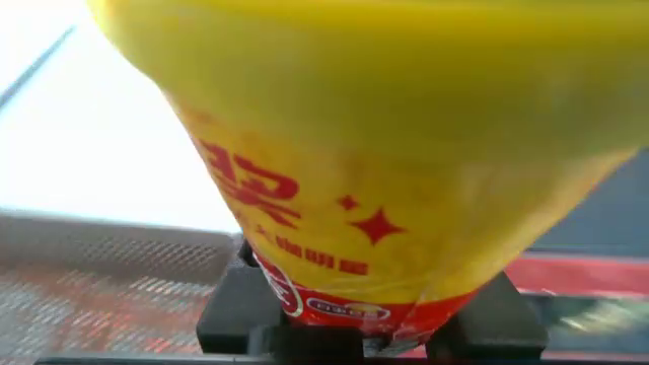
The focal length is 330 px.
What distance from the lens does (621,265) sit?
0.984 ft

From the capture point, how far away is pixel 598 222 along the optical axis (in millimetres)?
331

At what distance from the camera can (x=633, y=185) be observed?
37.3 cm

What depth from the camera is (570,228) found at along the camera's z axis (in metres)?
0.322

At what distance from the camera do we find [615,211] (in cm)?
34.3

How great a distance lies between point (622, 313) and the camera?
0.319 metres

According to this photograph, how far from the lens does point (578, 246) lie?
30.9 cm
